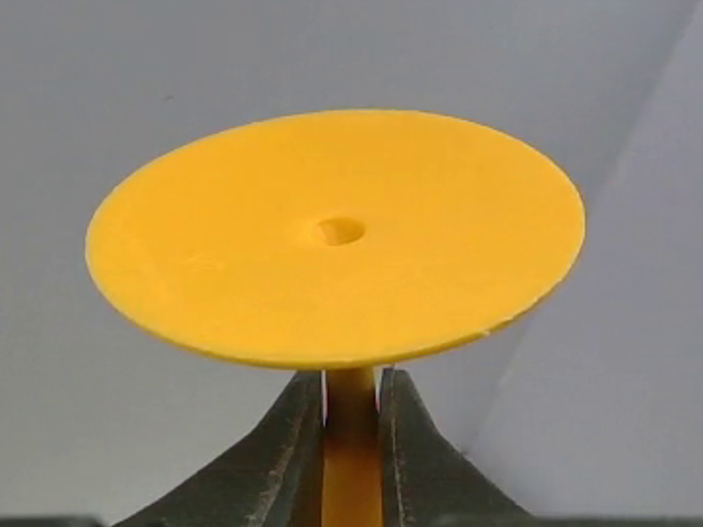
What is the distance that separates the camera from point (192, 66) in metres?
0.491

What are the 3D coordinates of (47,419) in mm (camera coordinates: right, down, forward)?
(-240, 123, 606)

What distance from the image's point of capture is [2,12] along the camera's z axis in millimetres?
408

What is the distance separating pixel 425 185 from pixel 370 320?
0.032 m

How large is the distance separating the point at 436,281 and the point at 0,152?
1.381 ft

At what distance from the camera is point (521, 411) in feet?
3.496

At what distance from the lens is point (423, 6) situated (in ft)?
1.925

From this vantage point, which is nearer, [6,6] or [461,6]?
[6,6]

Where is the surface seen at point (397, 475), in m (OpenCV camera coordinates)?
(0.006, 0.026, 0.091)

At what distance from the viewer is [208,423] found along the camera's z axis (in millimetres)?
734

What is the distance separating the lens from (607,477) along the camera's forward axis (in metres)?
0.969

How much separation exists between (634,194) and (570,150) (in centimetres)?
12.9

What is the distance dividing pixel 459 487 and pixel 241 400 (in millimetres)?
679

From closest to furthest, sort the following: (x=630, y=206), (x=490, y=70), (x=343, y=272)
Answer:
(x=343, y=272)
(x=490, y=70)
(x=630, y=206)

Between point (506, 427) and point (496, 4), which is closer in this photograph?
point (496, 4)

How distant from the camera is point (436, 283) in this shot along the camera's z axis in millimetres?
102

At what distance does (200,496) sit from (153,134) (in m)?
0.451

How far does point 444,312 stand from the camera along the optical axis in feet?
0.320

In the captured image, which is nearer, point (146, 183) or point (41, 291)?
point (146, 183)

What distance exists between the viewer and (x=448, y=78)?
654mm

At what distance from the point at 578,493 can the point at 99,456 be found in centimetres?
64.1

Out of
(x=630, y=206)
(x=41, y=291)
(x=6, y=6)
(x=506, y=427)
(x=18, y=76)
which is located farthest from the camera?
(x=506, y=427)

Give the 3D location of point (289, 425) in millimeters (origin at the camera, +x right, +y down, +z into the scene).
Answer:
(-9, 24, 112)
